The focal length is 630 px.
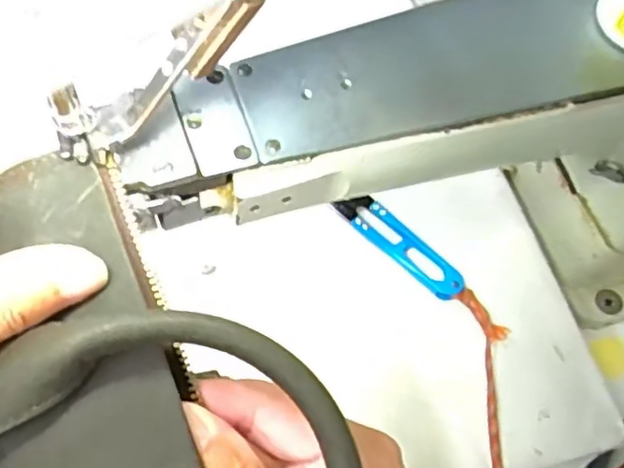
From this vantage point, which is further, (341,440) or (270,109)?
(270,109)

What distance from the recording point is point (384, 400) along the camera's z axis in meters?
0.321

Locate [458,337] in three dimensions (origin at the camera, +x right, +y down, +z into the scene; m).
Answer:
(0.076, 0.055, 0.339)

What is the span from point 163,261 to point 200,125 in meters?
0.139

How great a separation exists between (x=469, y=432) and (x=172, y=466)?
0.187 m

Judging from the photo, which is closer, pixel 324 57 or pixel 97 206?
pixel 97 206

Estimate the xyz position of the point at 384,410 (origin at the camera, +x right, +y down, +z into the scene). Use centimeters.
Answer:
(3.7, 9.0, 31.9)

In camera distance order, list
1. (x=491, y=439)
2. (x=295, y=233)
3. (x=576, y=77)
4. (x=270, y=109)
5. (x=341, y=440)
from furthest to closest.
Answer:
(x=295, y=233) → (x=491, y=439) → (x=576, y=77) → (x=270, y=109) → (x=341, y=440)

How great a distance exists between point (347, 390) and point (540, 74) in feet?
0.550

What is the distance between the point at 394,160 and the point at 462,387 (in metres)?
0.143

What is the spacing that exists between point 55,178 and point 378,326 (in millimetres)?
193

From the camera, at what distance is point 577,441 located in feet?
1.088

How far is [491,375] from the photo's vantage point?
330 mm

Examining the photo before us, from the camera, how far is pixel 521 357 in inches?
13.50

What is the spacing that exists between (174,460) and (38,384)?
0.046m

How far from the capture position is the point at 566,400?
0.335 metres

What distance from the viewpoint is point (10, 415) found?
17.4 centimetres

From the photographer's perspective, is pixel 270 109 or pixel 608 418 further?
pixel 608 418

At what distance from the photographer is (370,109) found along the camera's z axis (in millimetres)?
238

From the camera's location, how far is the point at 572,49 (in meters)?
0.261

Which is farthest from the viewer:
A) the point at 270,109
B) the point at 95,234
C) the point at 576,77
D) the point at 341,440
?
the point at 576,77

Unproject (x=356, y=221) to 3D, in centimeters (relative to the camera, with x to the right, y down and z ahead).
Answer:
(2.5, -0.6, 36.8)

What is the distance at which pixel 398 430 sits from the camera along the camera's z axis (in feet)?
1.040
